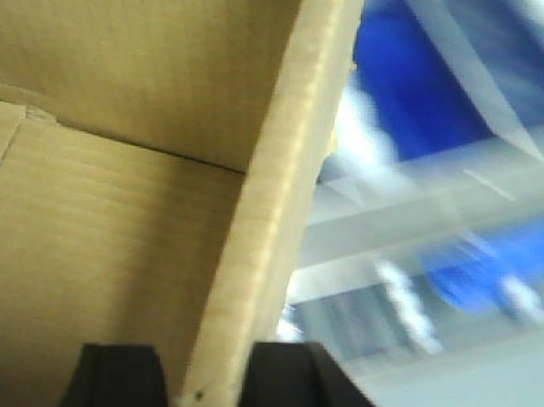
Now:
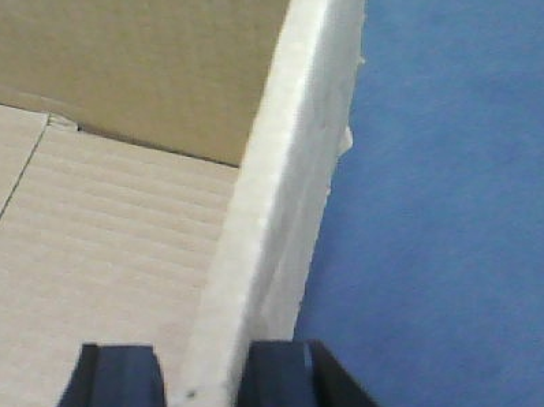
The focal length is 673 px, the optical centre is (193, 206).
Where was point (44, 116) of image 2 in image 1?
[22, 108]
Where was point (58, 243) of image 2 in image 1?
[31, 243]
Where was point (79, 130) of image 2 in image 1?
[58, 123]
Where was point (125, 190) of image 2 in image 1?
[102, 188]
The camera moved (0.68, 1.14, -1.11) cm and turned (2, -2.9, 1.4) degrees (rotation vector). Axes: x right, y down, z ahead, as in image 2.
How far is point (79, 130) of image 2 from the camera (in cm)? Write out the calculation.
Match in image 1: (58, 123)
Lens distortion: small
Corrected for the turn = (58, 123) rotated by (-2, 2.9, -1.4) degrees = (92, 150)
Shift in y = 150 − 130 = 20 px
Pixels from centre = 150 − 206 = -56 px
Depth = (focal length × move down − pixels from centre × move ahead) ÷ shift = (673 × 1.14 − (-56) × (-1.11)) ÷ 20 = (767.22 − 62.16) ÷ 20 = 705.06 ÷ 20 = 35.3 cm
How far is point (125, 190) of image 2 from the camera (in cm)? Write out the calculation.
Match in image 1: (102, 188)
Lens distortion: small
Corrected for the turn = (102, 188) rotated by (-2, 2.9, -1.4) degrees = (136, 213)
Shift in y = 213 − 190 = 23 px
Pixels from centre = 213 − 206 = 7 px
Depth = (focal length × move down − pixels from centre × move ahead) ÷ shift = (673 × 1.14 − 7 × (-1.11)) ÷ 23 = (767.22 − (-7.77)) ÷ 23 = 774.99 ÷ 23 = 33.7 cm
